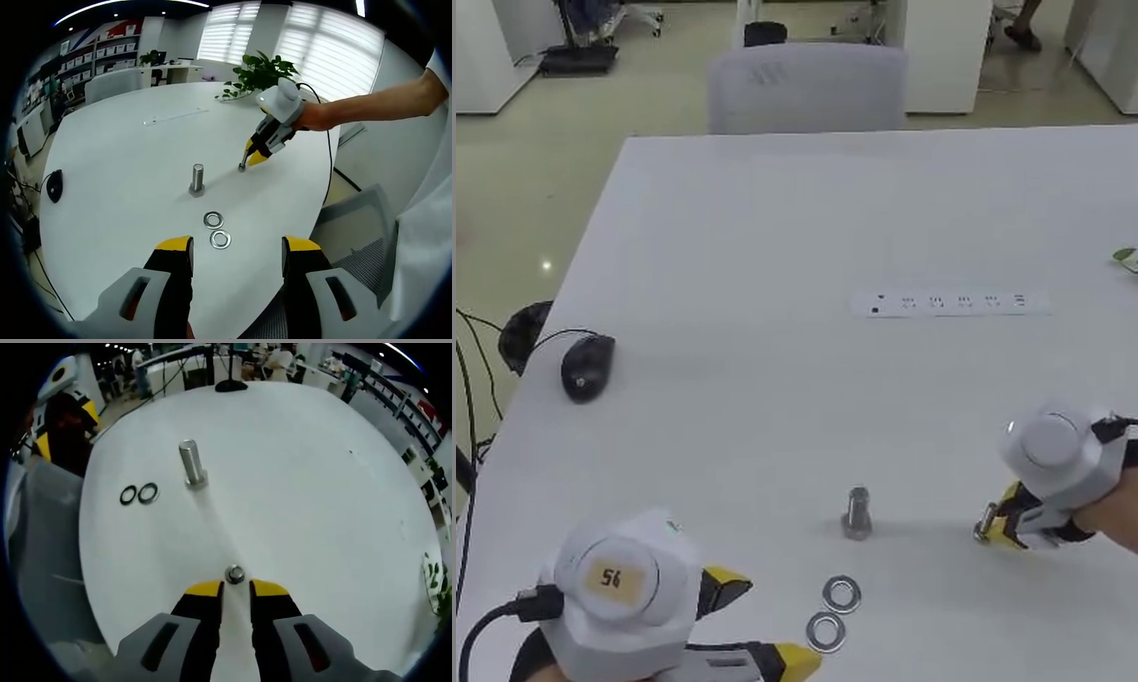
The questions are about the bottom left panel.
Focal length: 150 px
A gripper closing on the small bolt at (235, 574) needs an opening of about 2.0 cm.
